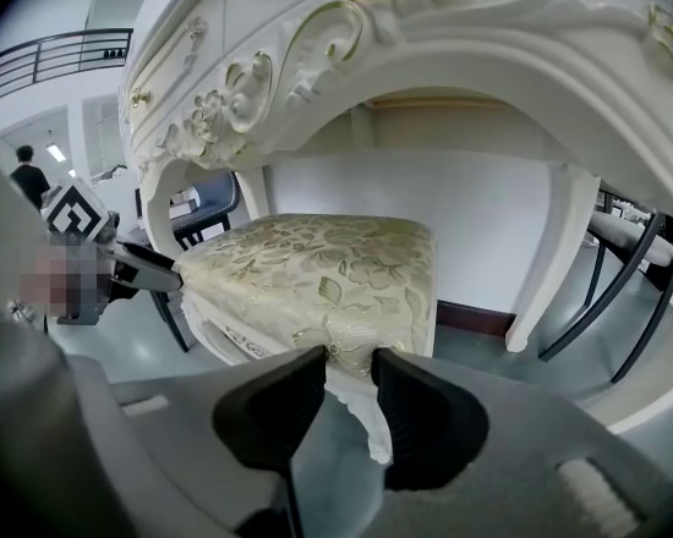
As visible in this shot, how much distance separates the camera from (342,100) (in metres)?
0.077

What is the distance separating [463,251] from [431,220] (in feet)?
0.404

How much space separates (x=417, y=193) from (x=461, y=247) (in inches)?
7.41

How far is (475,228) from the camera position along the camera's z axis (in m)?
0.387

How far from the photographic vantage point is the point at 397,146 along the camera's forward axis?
1.250 feet

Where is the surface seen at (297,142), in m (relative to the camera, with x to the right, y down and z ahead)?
(-0.028, -0.087, 0.111)

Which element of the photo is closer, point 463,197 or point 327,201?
point 463,197

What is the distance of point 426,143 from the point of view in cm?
34.5

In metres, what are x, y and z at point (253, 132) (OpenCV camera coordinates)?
(-0.054, -0.087, 0.097)

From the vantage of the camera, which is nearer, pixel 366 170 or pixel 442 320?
pixel 366 170

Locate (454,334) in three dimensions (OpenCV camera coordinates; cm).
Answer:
(39.1, 22.3, 53.1)

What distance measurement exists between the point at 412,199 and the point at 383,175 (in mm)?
101

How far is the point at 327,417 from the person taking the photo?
1.266 feet

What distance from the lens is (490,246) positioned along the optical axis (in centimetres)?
38.6

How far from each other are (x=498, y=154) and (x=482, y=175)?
6.0cm

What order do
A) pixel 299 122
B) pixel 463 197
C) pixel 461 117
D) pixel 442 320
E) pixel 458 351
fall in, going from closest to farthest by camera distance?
pixel 299 122, pixel 461 117, pixel 463 197, pixel 458 351, pixel 442 320

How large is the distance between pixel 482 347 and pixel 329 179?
71.5cm

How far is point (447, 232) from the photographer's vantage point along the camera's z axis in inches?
17.05

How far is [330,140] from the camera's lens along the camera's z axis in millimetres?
428

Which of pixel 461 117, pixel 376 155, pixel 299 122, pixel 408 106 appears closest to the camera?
pixel 299 122

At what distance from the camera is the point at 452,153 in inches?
12.94

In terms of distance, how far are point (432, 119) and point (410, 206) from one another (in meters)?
0.219
